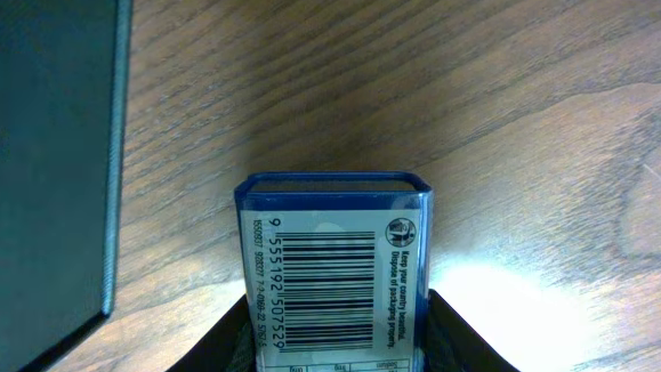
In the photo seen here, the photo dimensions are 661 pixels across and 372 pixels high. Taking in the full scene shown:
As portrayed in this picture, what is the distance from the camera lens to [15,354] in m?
0.093

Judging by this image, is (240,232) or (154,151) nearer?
(240,232)

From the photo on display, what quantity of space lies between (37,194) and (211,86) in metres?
0.052

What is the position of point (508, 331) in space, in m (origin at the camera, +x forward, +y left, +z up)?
(0.113, -0.055, -0.045)

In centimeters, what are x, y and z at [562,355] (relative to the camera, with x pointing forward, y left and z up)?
(11.2, -7.1, -5.2)

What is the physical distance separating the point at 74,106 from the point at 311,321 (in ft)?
0.270

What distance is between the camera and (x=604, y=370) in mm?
112

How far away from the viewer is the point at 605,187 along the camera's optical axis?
102mm

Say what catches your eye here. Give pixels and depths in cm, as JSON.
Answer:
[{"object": "blue packet", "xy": [333, 195], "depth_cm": 7.0}]

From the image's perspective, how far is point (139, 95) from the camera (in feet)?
0.367

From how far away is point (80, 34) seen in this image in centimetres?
9.4

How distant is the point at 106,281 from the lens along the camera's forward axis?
4.84 inches

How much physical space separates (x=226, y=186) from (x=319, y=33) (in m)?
0.053

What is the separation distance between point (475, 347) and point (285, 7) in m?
0.095

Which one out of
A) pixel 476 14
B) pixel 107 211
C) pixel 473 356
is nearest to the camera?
pixel 473 356

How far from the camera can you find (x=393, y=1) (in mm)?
99

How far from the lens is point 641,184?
0.330ft

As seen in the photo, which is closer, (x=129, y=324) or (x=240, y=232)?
(x=240, y=232)
